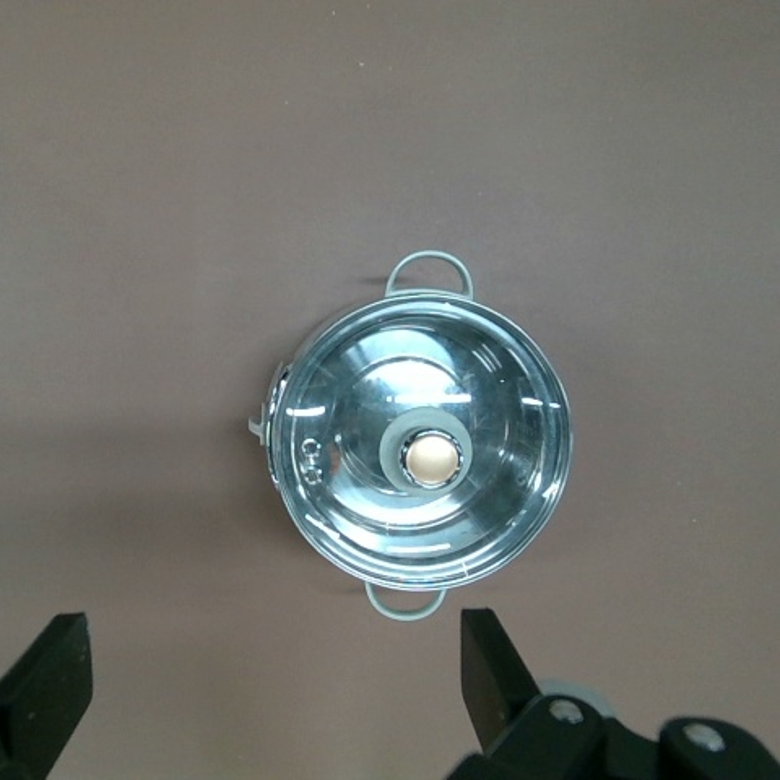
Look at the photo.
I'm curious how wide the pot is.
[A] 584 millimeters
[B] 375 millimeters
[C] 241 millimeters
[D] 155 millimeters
C
